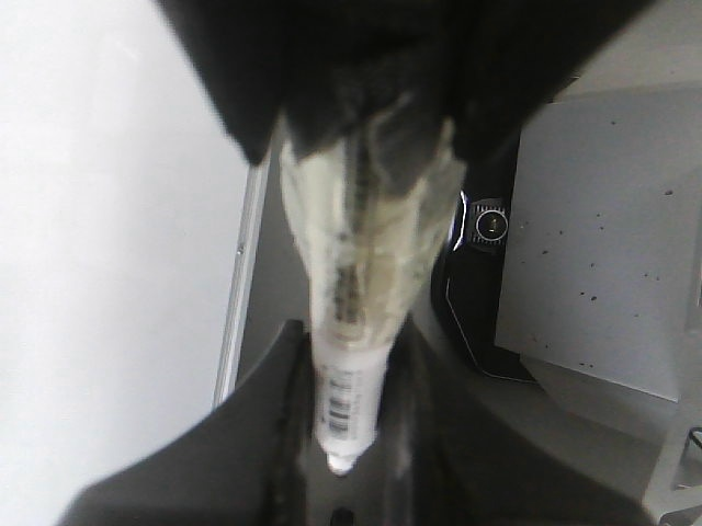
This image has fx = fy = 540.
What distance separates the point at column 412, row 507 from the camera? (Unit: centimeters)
Around 7.5 centimeters.

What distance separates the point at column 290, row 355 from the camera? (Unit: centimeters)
Around 9.4 centimeters.

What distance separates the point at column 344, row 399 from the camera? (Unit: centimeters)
Around 9.7 centimeters.

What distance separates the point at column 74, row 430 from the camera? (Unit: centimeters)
Around 24.8 centimeters.

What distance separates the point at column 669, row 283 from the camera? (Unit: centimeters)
Around 55.4 centimeters.

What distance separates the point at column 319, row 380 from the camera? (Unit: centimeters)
Around 9.7 centimeters.

